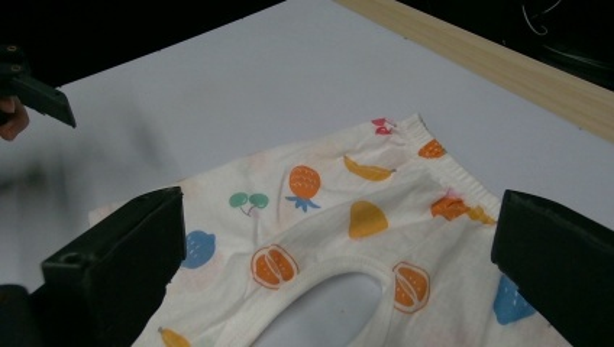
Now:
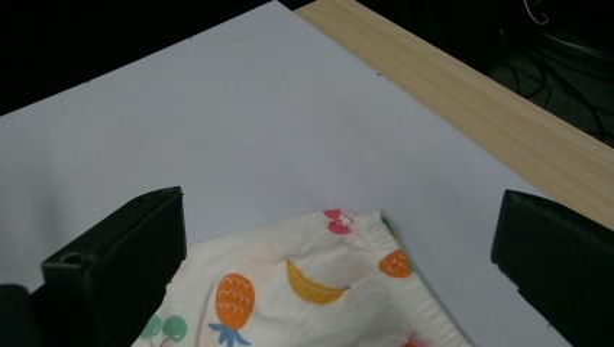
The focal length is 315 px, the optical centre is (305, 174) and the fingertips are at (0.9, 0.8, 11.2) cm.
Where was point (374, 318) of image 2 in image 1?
[417, 184]
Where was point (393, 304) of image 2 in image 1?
[431, 174]
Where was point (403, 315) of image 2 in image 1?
[440, 180]
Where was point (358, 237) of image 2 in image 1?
[400, 136]
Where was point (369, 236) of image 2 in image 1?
[409, 133]
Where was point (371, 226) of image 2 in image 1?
[411, 125]
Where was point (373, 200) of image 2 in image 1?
[410, 109]
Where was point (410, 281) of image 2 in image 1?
[444, 158]
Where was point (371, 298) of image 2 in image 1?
[413, 174]
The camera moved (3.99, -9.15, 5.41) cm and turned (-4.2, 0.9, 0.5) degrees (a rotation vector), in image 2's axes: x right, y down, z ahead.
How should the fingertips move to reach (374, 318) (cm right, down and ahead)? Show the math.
Same point in image 1: (417, 184)
Lens distortion: small
Corrected for the turn = (417, 184) rotated by (4.2, -0.9, -0.5) degrees = (411, 160)
Disparity in y = 160 - 318 = -158 px
Pixels from centre = 160 - 174 = -14 px
Depth = (focal length * move down - pixels from centre * move ahead) / disparity = (315 * (-9.15) - (-14) * 5.41) / (-158) = (-2882.25 - (-75.74)) / (-158) = -2806.51 / (-158) = 17.8 cm
Right of the camera = (x - centre x) * depth / focal length = (374 - 305) * 17.8 / 315 = 3.9 cm
Down from the camera = (y - centre y) * depth / focal length = (318 - 174) * 17.8 / 315 = 8.1 cm
From the fingertips = (right, down, depth) - fingertips = (3.9, 8.1, 17.8) - (0.9, 0.8, 11.2) = (3.0, 7.3, 6.6) cm
Would the fingertips close on that exact spot? no
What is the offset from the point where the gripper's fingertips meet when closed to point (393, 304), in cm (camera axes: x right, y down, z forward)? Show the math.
Same point in image 1: (431, 174)
Lens distortion: small
Corrected for the turn = (431, 174) rotated by (4.2, -0.9, -0.5) degrees = (426, 150)
Disparity in y = 150 - 304 = -154 px
Pixels from centre = 150 - 174 = -24 px
Depth = (focal length * move down - pixels from centre * move ahead) / disparity = (315 * (-9.15) - (-24) * 5.41) / (-154) = (-2882.25 - (-129.84)) / (-154) = -2752.41 / (-154) = 17.9 cm
Right of the camera = (x - centre x) * depth / focal length = (393 - 305) * 17.9 / 315 = 5.0 cm
Down from the camera = (y - centre y) * depth / focal length = (304 - 174) * 17.9 / 315 = 7.4 cm
From the fingertips = (right, down, depth) - fingertips = (5.0, 7.4, 17.9) - (0.9, 0.8, 11.2) = (4.1, 6.6, 6.7) cm
Would the fingertips close on that exact spot? no
